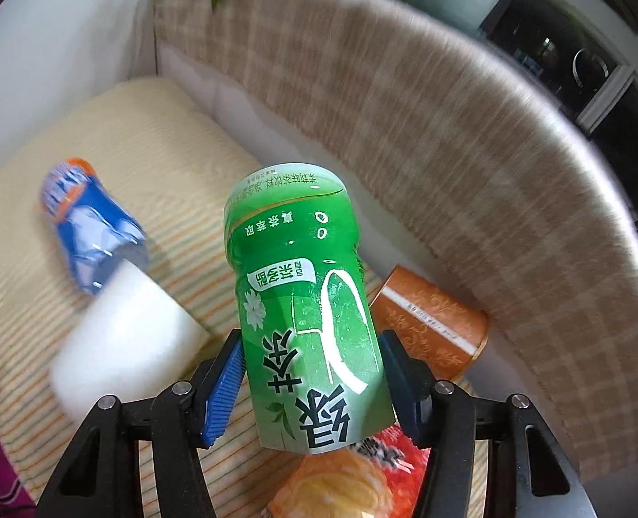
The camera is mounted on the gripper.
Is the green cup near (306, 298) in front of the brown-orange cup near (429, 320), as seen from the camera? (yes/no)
Yes

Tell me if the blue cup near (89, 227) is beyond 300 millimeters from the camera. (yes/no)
No

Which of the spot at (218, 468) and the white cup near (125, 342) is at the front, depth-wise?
The white cup near (125, 342)

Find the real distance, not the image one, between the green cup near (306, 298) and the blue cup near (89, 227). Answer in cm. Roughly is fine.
17 centimeters

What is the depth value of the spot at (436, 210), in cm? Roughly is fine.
19 centimeters

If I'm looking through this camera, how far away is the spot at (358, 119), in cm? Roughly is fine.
19 centimeters

